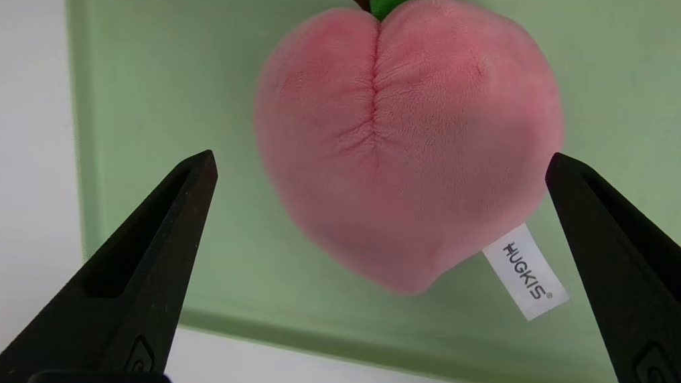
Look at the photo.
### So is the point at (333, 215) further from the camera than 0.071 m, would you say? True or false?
True

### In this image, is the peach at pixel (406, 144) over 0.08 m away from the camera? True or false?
True

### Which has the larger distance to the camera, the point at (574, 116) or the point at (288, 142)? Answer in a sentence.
The point at (574, 116) is further away.

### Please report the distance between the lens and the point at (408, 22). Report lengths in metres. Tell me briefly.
0.146 m, roughly.

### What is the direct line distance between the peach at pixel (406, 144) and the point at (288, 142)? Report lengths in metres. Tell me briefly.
Roughly 0.044 m in a straight line.

